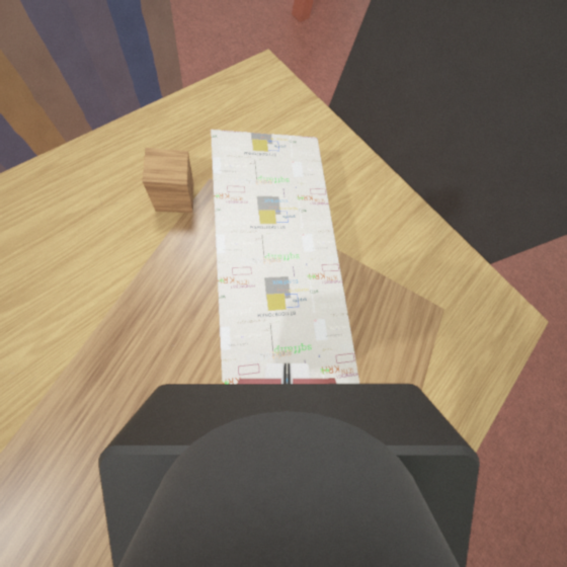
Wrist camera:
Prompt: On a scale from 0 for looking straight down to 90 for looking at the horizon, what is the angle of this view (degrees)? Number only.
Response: 20

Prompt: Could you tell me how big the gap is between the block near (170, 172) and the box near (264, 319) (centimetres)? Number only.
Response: 2.3

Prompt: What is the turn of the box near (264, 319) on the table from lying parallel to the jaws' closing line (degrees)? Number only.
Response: 84

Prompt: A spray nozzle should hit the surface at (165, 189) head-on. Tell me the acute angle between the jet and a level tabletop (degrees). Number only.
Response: 0

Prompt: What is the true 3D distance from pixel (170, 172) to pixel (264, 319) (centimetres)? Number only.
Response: 16.5

